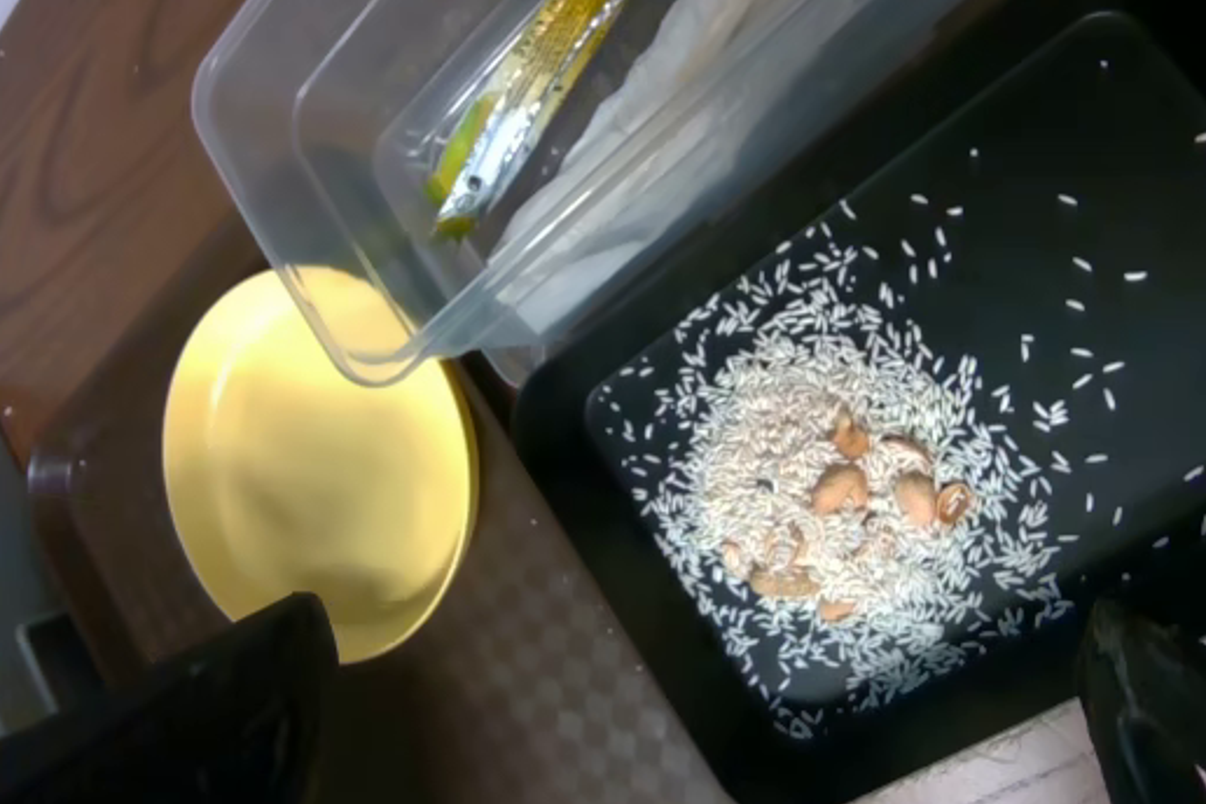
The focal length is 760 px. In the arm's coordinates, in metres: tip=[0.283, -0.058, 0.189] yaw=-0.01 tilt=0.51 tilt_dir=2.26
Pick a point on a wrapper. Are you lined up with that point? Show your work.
Wrapper: at (517, 99)
Going straight down, the gripper lands at: (878, 461)
Error right in the image: about -0.130 m
Error up in the image: about 0.134 m
Image right, in the arm's axes = (cos(yaw), sin(yaw)) = (cos(-0.01), sin(-0.01)) = (1.000, -0.010)
Image up, in the arm's axes = (-sin(yaw), cos(yaw)) = (0.010, 1.000)
Move = error right * image right + error up * image up = -0.130 * (1.000, -0.010) + 0.134 * (0.010, 1.000) = (-0.129, 0.135) m
Target = tip + move = (0.283, -0.058) + (-0.129, 0.135) = (0.154, 0.077) m
Distance to move = sqrt((-0.129)^2 + 0.135^2) = 0.187 m
Lined up (within 0.02 m)? 0.187 >= 0.02, so no
